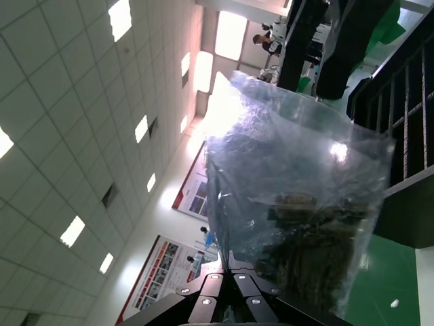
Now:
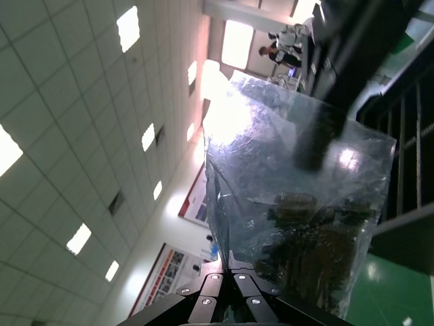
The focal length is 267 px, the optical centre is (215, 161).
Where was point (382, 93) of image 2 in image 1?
[373, 76]
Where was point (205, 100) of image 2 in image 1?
[198, 91]
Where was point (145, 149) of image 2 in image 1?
[138, 141]
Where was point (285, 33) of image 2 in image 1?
[279, 24]
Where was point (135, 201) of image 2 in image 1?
[128, 193]
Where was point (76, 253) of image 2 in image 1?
[70, 245]
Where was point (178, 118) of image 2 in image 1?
[171, 110]
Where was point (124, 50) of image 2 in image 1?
[116, 40]
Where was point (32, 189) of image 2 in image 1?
[24, 181]
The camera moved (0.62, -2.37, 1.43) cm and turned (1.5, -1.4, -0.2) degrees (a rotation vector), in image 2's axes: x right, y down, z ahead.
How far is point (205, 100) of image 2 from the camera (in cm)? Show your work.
Same point in image 1: (198, 91)
Lens distortion: small
Corrected for the turn = (198, 91) rotated by (-1.5, 1.4, 0.2) degrees = (205, 98)
Disparity in y = 98 − 100 = -2 px, too small to triangulate
Depth by eye ≈ 958.7 cm
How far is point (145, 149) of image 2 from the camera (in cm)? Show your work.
Same point in image 1: (138, 141)
Lens distortion: small
Corrected for the turn = (138, 141) rotated by (-1.5, 1.4, 0.2) degrees = (145, 148)
Disparity in y = 148 − 149 = -1 px, too small to triangulate
Depth by eye ≈ 654.7 cm
